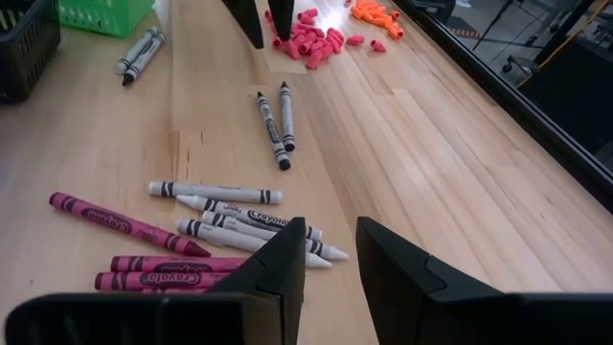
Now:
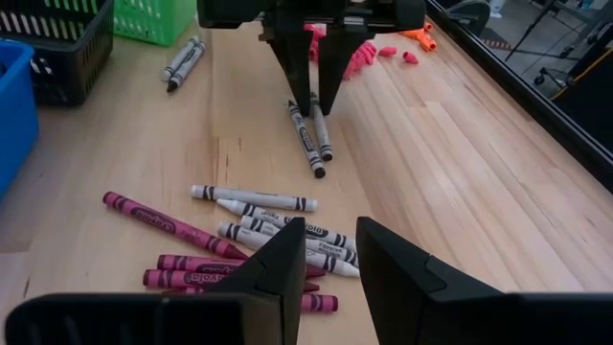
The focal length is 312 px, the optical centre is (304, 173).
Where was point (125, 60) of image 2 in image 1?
[76, 53]
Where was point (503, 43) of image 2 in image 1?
[472, 32]
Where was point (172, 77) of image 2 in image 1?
[128, 69]
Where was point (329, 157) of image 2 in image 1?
[292, 147]
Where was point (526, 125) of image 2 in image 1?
[491, 110]
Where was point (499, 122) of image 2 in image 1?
[465, 108]
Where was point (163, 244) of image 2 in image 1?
[117, 245]
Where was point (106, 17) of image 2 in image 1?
[49, 4]
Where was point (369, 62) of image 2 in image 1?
[336, 51]
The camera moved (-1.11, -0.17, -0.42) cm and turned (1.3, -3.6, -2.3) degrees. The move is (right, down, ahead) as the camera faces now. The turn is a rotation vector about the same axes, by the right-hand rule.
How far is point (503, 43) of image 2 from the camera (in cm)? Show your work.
Same point in image 1: (472, 32)
Lens distortion: small
Without the rotation = (472, 32) rotated by (-1.3, 3.6, 2.3) degrees = (502, 43)
Disparity in x = 502 - 503 = -1 px, too small to triangulate
Estimated depth: about 293.2 cm
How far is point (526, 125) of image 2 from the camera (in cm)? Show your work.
Same point in image 1: (491, 110)
Lens distortion: small
Without the rotation = (491, 110) rotated by (-1.3, 3.6, 2.3) degrees = (520, 123)
Disparity in x = 520 - 526 = -6 px, too small to triangulate
Estimated depth: about 37.0 cm
